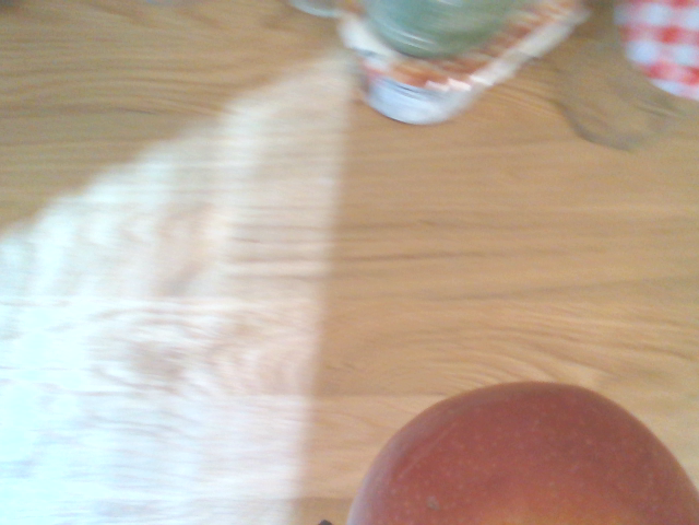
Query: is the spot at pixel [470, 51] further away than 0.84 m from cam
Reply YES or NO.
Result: NO
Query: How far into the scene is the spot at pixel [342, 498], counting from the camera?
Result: It's roughly 0.347 m from the lens.
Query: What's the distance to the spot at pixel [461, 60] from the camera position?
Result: Its depth is about 0.350 m.
